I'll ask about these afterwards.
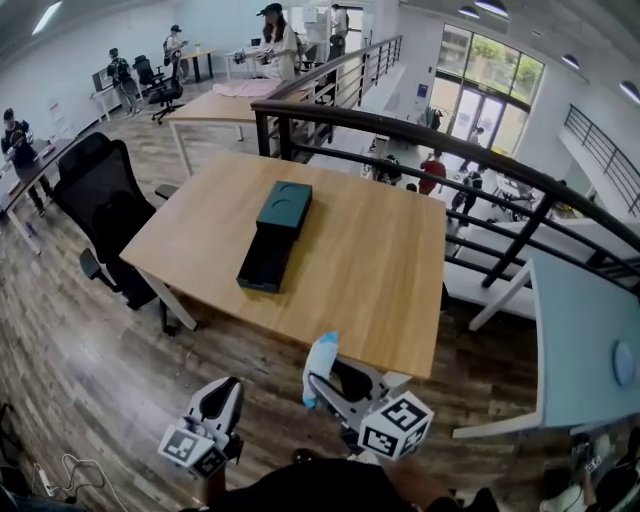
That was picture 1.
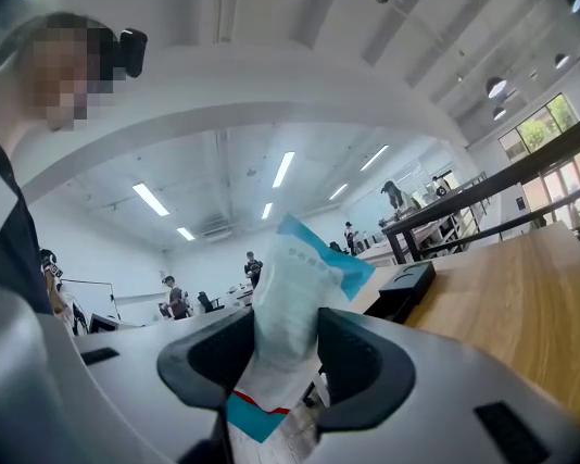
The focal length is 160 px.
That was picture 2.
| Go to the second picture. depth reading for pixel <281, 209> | 682 cm |
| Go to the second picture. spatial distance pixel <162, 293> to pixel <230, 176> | 439 cm |
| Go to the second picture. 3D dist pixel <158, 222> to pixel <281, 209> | 452 cm |
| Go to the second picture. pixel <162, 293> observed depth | 441 cm |
